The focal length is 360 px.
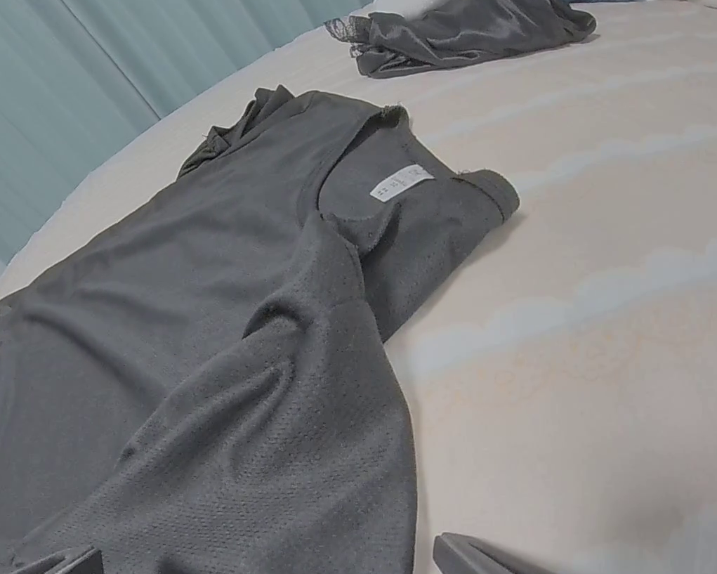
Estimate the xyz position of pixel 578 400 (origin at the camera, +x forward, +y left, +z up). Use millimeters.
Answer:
(95, -63, -28)

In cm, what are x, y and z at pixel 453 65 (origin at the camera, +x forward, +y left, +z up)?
(31.6, -9.1, 19.6)

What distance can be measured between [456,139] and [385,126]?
0.060m

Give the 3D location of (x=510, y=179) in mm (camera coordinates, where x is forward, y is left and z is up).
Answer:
(178, -73, 52)

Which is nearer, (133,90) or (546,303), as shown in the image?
(546,303)

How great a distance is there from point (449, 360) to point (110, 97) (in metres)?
1.931

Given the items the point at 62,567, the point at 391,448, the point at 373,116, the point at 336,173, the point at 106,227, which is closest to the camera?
the point at 62,567

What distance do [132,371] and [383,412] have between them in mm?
141

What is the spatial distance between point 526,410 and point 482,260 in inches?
2.53

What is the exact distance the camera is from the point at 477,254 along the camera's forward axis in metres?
0.149

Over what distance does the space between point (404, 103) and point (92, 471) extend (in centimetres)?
33.1

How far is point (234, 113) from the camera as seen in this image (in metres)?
0.551

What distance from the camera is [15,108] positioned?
4.142 feet

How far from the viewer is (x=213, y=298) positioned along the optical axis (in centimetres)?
19.0

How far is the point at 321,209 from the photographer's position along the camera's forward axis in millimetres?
211

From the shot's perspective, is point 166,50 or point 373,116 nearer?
point 373,116

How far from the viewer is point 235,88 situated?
2.562 feet

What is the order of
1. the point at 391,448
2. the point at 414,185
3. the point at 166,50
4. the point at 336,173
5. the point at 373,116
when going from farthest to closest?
1. the point at 166,50
2. the point at 373,116
3. the point at 336,173
4. the point at 414,185
5. the point at 391,448

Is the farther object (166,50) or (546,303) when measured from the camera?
(166,50)

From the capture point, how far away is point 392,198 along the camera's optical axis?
188 mm

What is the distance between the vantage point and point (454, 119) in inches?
9.62

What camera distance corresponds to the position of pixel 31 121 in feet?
4.383

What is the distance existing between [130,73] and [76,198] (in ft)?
2.744
